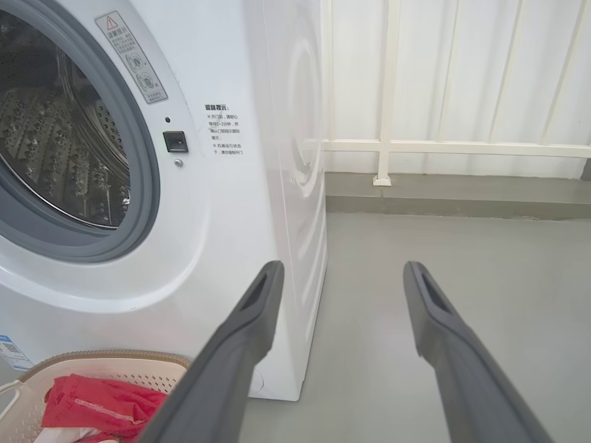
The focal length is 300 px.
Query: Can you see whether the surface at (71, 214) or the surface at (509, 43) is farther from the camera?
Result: surface at (509, 43)
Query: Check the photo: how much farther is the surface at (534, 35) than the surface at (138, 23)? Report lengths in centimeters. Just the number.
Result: 63.2
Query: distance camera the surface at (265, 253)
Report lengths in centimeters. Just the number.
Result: 35.3
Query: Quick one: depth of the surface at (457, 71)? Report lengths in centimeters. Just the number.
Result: 101.1
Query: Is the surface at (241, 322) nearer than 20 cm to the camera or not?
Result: yes
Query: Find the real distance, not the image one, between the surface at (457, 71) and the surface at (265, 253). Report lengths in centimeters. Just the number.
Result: 103.8
